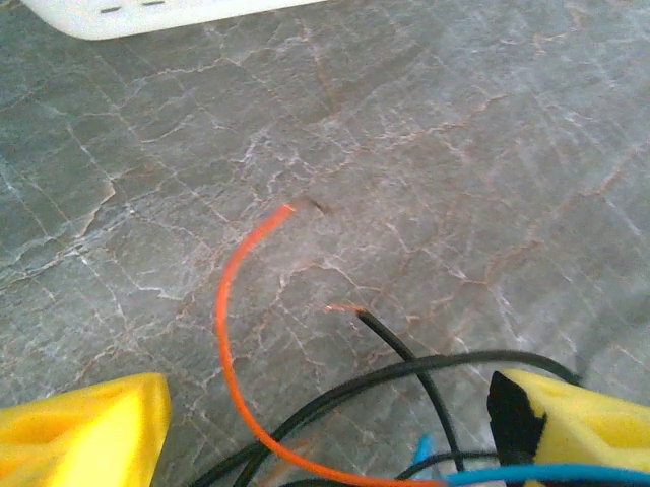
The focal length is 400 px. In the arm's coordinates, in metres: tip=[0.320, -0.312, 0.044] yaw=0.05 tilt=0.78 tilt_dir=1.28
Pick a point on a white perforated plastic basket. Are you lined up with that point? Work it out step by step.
White perforated plastic basket: at (84, 19)
Spot straight below the gripper: (298, 385)
Error right in the image ≈ -0.064 m
Error up in the image ≈ 0.096 m
Image right, in the arm's axes = (cos(yaw), sin(yaw)) = (cos(0.05), sin(0.05)) = (0.999, 0.050)
Image up, in the arm's axes = (-sin(yaw), cos(yaw)) = (-0.050, 0.999)
Move = error right × image right + error up × image up = -0.064 × (0.999, 0.050) + 0.096 × (-0.050, 0.999) = (-0.069, 0.093) m
New position = tip + move = (0.320, -0.312) + (-0.069, 0.093) = (0.251, -0.219) m
Length of the move = √((-0.069)² + 0.093²) = 0.116 m
Lined up (within 0.02 m)? 0.116 ≥ 0.02, so no
